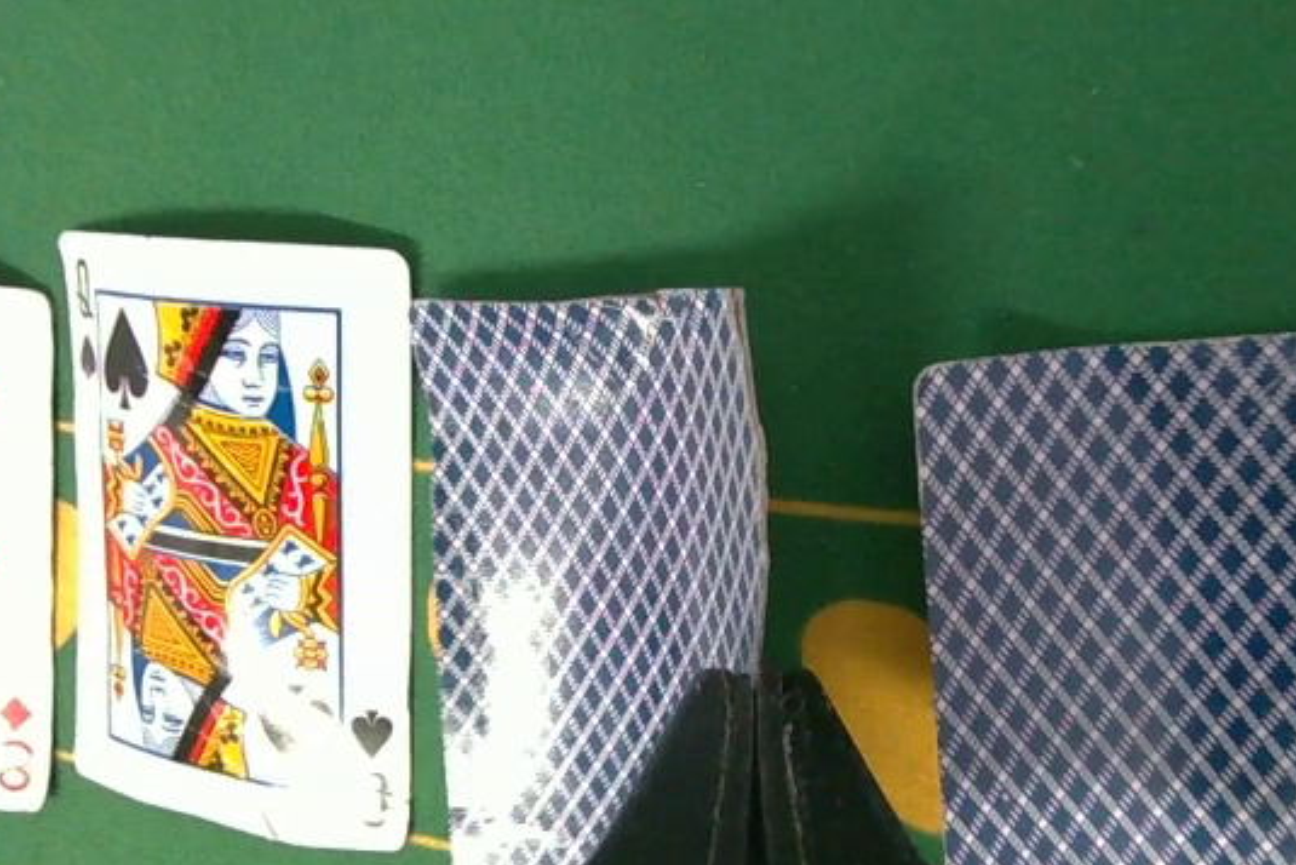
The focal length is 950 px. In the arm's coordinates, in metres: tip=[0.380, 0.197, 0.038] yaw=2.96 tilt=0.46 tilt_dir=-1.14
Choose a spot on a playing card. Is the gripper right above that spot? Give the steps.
Playing card: at (241, 367)
Going straight down, the gripper lands at: (798, 660)
Offset right in the picture ≈ -0.075 m
Offset up in the picture ≈ 0.035 m
Picture right, in the arm's axes = (cos(yaw), sin(yaw)) = (cos(2.96), sin(2.96)) = (-0.984, 0.181)
Picture up, in the arm's axes = (-sin(yaw), cos(yaw)) = (-0.181, -0.984)
Move = offset right * picture right + offset up * picture up = -0.075 * (-0.984, 0.181) + 0.035 * (-0.181, -0.984) = (0.067, -0.048) m
Target = tip + move = (0.380, 0.197) + (0.067, -0.048) = (0.447, 0.149) m
Distance to move = sqrt(0.067^2 + (-0.048)^2) = 0.082 m
Lined up (within 0.02 m)? 0.082 >= 0.02, so no
